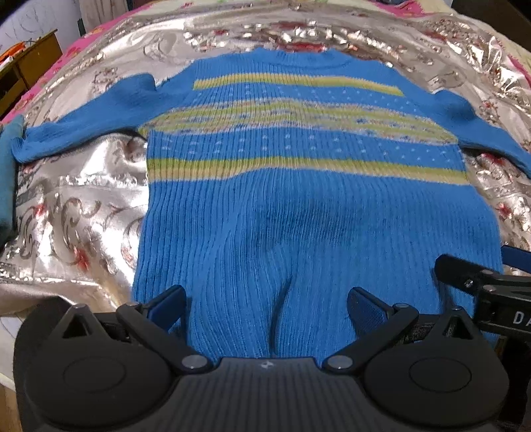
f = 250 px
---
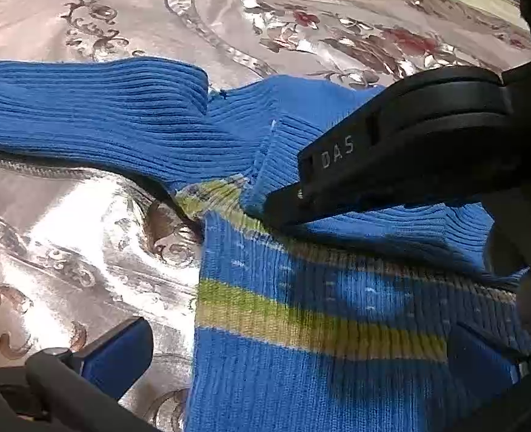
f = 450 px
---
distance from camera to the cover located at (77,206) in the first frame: 18.0 cm
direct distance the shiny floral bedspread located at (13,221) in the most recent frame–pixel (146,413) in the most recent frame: 11.4 cm
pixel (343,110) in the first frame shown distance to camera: 24.3 cm
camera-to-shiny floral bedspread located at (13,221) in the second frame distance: 20.0 cm
